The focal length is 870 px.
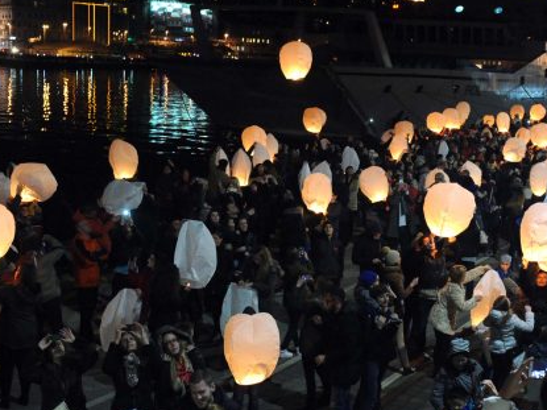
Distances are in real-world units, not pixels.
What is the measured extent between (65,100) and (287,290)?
6746 cm

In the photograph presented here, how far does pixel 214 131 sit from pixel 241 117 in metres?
11.9

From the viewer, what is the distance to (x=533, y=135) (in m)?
22.5

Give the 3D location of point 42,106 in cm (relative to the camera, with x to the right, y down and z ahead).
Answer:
(-1774, -765, 6854)

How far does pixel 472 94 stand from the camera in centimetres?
3709

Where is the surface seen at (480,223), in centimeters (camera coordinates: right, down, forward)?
(348, 31, 1436)

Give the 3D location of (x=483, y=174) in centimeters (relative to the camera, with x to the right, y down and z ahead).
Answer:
(429, -62, 1744)

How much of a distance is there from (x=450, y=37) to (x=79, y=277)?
35.4m

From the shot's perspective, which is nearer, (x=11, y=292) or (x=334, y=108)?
(x=11, y=292)

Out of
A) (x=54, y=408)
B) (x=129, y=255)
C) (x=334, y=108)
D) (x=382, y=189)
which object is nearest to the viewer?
(x=54, y=408)

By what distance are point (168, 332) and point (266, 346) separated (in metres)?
0.82

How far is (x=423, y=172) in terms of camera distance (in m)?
17.1

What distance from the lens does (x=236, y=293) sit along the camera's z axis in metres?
8.74

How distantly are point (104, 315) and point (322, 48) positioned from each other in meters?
33.3

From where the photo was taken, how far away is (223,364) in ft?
31.5

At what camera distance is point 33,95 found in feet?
257

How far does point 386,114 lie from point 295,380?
29.2 metres

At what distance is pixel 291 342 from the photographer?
33.2ft

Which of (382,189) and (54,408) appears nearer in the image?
(54,408)

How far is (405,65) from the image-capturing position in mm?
42759

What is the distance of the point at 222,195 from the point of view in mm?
13136

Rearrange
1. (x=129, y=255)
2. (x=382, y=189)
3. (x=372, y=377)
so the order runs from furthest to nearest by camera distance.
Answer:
(x=382, y=189) > (x=129, y=255) > (x=372, y=377)
